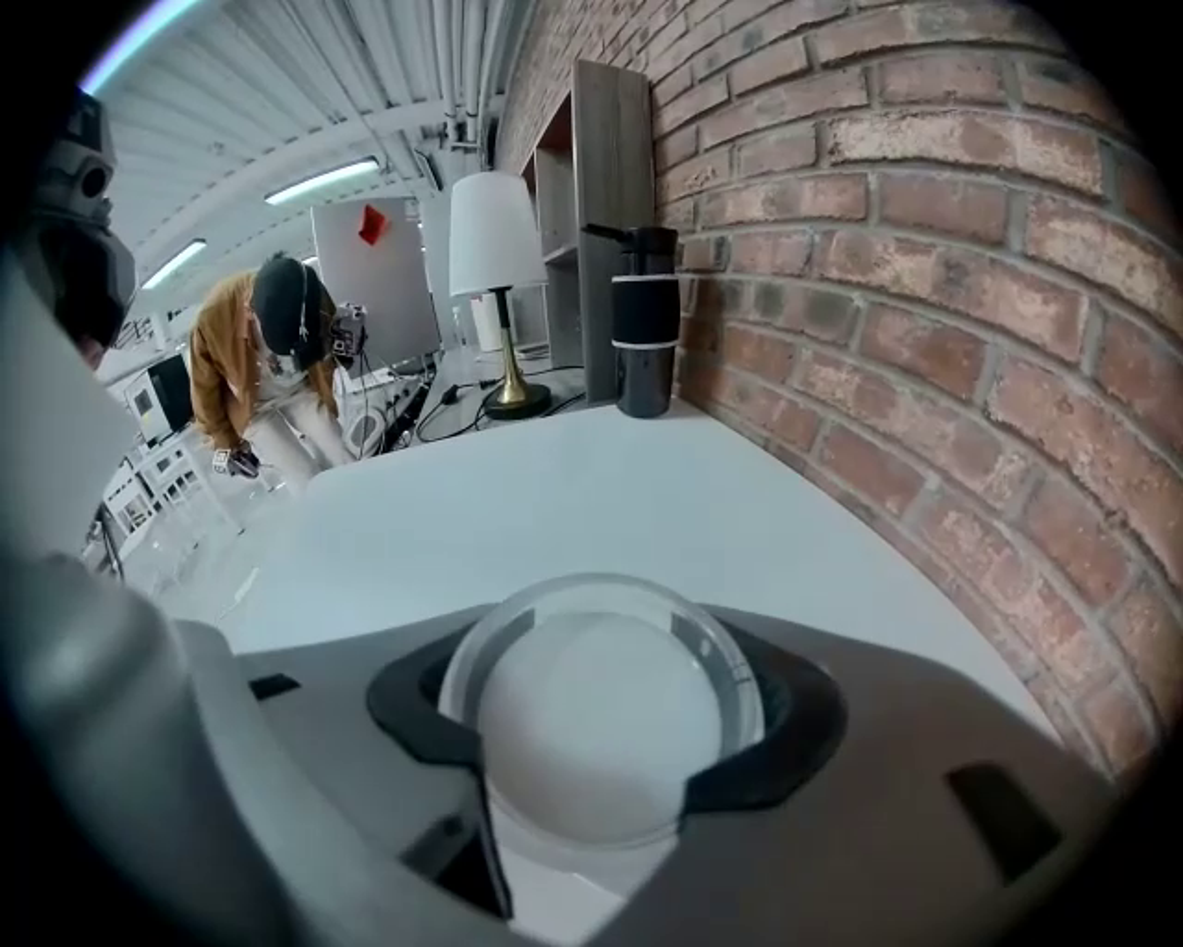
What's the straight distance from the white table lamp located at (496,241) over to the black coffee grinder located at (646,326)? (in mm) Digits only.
248
